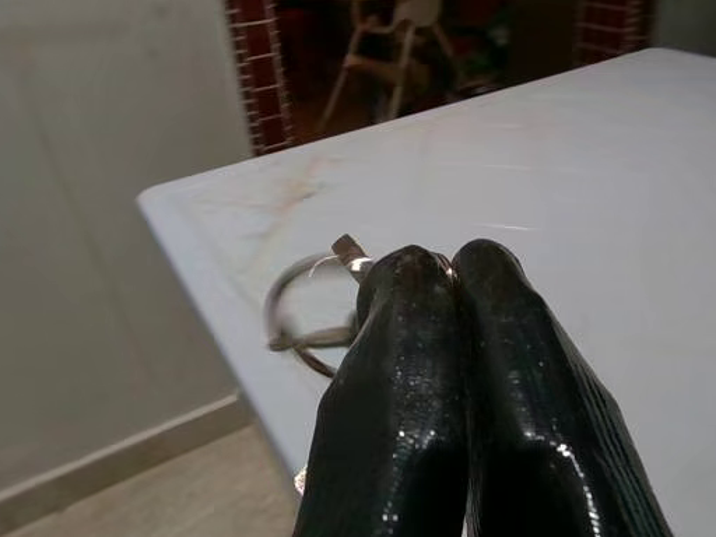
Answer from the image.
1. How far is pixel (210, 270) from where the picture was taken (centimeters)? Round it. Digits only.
40
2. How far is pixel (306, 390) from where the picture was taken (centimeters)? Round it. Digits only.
29
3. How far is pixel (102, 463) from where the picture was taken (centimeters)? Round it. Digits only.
110
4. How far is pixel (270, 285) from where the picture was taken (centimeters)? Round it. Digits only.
37
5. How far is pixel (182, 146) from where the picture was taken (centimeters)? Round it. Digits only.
92
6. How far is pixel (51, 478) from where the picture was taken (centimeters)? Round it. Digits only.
107
